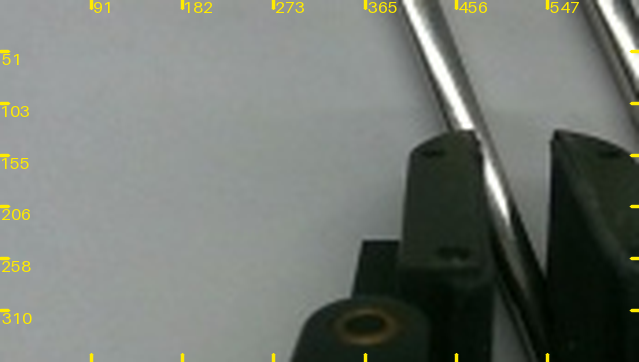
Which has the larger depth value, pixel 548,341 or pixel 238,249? Pixel 238,249.
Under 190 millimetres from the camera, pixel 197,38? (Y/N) Y.
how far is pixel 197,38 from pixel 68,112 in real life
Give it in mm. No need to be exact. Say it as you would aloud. Twenty-one millimetres.
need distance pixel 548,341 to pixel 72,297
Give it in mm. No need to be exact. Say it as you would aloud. Sixty-three millimetres.
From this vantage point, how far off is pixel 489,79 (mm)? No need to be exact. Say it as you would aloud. One hundred thirteen millimetres.
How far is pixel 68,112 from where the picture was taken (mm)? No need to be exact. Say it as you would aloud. One hundred twenty-one millimetres.
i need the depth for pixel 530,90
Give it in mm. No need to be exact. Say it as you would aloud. One hundred twelve millimetres.
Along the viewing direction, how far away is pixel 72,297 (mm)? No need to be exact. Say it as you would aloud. One hundred fourteen millimetres.
